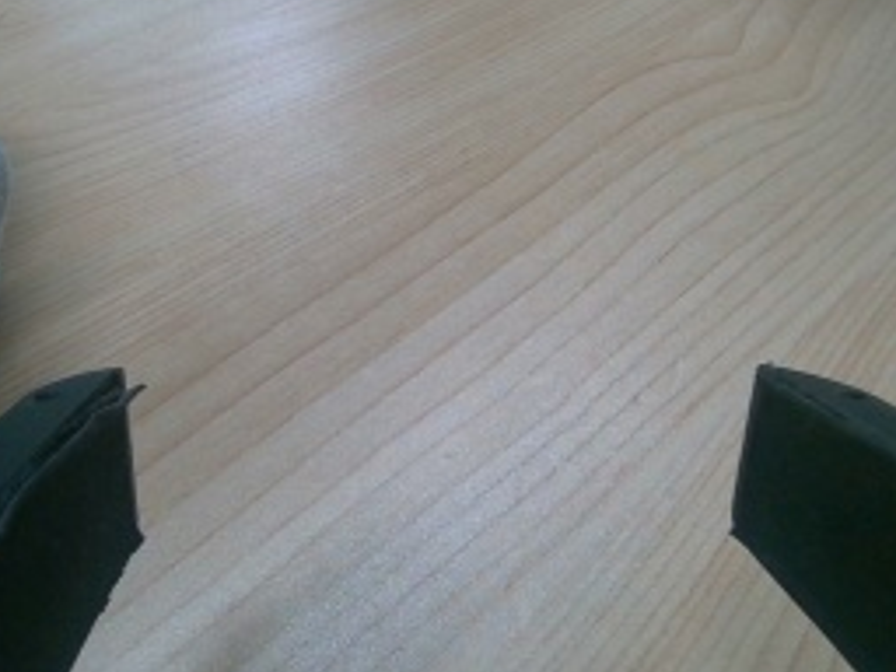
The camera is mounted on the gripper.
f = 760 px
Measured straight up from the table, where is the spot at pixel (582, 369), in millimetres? Its height is 0mm.
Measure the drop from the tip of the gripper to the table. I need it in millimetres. The tips are 41mm up.
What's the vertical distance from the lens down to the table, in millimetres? It's 139mm up.
